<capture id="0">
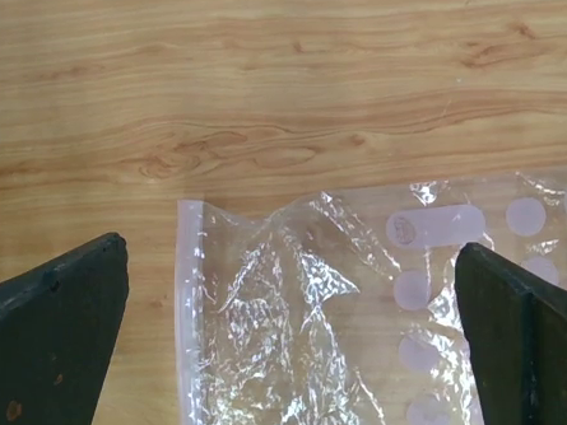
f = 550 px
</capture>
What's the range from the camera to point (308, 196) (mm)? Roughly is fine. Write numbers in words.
three hundred eighty-five millimetres
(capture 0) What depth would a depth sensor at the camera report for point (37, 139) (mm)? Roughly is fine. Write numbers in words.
four hundred twenty-eight millimetres
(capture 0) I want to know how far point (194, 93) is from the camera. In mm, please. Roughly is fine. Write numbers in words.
four hundred nine millimetres
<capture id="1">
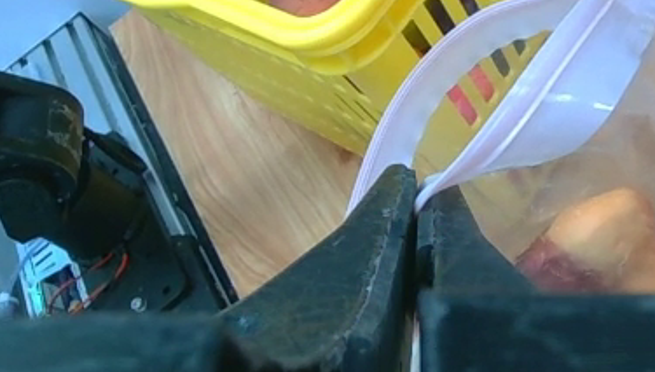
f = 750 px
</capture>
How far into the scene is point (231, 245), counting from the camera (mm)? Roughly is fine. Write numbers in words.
five hundred sixty-three millimetres
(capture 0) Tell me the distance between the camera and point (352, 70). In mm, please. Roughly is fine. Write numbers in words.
three hundred ninety millimetres
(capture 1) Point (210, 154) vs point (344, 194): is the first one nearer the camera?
no
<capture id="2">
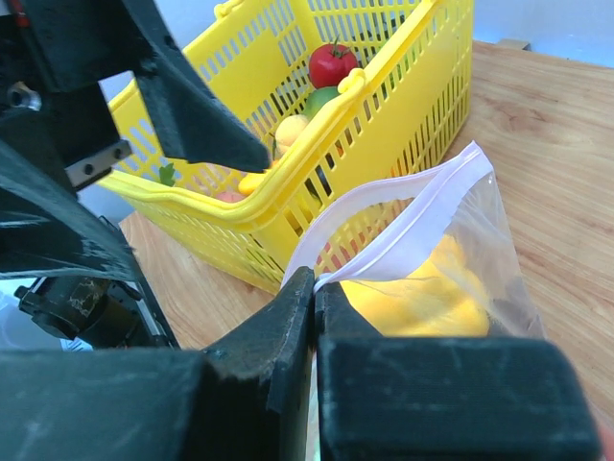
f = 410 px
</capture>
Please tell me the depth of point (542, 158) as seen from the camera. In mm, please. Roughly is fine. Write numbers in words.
five hundred eight millimetres
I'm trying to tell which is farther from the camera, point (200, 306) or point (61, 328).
point (200, 306)
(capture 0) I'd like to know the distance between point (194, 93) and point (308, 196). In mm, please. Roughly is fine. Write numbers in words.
one hundred eighteen millimetres
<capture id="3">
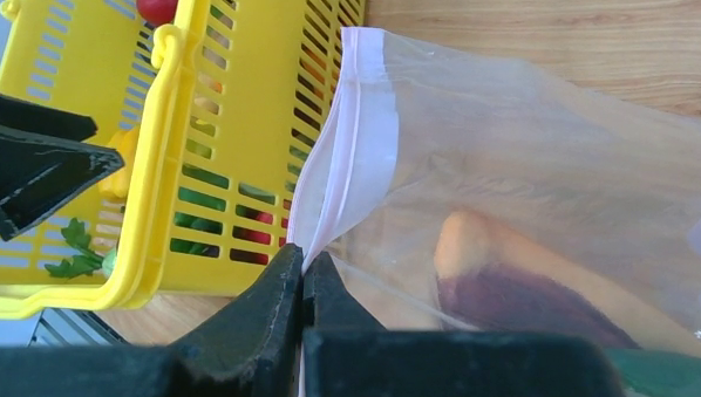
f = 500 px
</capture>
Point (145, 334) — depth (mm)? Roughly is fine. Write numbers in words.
six hundred seven millimetres
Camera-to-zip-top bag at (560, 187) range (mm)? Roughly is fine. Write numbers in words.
three hundred thirty millimetres
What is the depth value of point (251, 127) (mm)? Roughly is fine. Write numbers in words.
three hundred forty-eight millimetres
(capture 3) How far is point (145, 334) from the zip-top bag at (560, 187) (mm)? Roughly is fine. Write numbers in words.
five hundred seven millimetres
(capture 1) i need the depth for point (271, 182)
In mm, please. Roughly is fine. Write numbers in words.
five hundred seventy-three millimetres
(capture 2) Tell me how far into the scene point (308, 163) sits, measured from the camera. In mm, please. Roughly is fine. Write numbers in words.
three hundred two millimetres
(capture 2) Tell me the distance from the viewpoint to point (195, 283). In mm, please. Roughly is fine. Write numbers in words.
six hundred one millimetres
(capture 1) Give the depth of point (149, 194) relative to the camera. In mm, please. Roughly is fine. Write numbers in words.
six hundred sixteen millimetres
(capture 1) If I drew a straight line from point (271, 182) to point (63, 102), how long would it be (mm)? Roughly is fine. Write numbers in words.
one hundred fifty-one millimetres
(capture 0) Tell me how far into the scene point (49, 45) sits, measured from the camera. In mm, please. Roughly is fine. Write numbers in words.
four hundred thirty-six millimetres
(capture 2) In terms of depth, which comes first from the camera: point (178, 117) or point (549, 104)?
point (178, 117)
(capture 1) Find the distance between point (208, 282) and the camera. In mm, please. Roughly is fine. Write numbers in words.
five hundred fifty-five millimetres
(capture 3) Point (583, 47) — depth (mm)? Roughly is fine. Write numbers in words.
three hundred ninety-six millimetres
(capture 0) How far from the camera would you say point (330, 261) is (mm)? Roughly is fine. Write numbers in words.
three hundred seventy-eight millimetres
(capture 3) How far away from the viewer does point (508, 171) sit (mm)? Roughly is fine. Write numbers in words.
three hundred twenty-eight millimetres
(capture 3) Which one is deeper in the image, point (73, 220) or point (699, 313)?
point (73, 220)
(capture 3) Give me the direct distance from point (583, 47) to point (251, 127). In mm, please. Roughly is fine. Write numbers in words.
two hundred sixty-three millimetres
